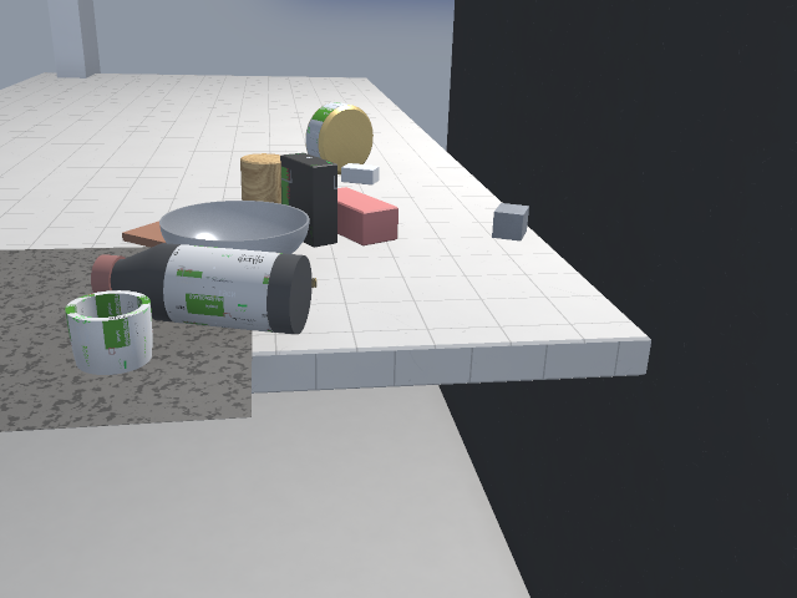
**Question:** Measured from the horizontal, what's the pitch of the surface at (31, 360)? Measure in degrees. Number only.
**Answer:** 0

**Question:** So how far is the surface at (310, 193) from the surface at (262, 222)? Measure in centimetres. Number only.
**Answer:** 5.2

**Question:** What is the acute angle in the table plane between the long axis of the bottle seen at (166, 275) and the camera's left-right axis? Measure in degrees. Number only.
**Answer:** 10

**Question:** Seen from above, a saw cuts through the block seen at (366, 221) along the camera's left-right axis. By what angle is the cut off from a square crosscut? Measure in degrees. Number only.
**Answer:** 37

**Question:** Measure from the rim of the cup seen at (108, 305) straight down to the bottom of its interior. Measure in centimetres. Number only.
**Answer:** 2.8

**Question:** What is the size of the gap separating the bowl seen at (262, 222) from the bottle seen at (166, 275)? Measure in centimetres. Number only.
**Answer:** 3.8

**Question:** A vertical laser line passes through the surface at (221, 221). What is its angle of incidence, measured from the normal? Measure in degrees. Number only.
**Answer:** 58

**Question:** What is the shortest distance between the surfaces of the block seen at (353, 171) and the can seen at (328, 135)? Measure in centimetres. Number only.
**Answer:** 1.0

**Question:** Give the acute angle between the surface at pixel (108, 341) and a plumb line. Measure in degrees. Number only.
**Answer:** 2

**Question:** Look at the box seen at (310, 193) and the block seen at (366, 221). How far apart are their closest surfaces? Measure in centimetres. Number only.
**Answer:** 1.5

